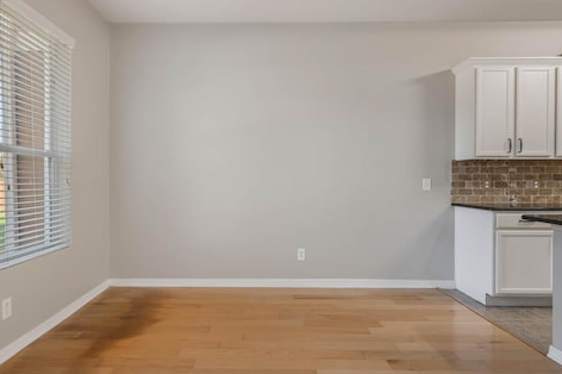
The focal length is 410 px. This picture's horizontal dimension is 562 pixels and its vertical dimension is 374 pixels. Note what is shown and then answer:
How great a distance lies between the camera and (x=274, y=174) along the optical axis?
424 cm

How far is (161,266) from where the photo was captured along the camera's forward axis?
13.7 ft

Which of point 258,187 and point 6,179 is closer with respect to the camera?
point 6,179

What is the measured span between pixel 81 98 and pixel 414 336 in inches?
133

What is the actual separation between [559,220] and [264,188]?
2505 mm

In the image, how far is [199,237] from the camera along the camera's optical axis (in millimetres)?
4200

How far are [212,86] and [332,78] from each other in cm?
125

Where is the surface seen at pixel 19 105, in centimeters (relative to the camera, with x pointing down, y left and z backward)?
(-56, 179, -266)

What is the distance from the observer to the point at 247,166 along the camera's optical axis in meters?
4.21

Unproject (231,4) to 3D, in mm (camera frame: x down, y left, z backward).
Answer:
(-1685, 460, -3713)

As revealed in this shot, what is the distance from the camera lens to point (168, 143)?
417cm

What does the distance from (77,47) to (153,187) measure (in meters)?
1.50

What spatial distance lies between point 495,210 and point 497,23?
2.00 m

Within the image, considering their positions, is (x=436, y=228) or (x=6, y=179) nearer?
(x=6, y=179)

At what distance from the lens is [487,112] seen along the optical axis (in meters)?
3.91

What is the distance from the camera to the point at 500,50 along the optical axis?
169 inches

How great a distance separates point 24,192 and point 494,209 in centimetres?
380

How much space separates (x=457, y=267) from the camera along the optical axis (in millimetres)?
4275

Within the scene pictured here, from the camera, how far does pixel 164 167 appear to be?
418 cm

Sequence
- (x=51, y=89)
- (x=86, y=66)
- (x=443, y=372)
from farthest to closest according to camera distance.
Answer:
(x=86, y=66), (x=51, y=89), (x=443, y=372)

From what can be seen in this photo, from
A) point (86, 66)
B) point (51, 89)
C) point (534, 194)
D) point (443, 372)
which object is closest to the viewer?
point (443, 372)

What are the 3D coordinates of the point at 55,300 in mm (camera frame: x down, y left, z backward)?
(880, 1746, -3035)

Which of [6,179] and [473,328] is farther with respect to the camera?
[473,328]
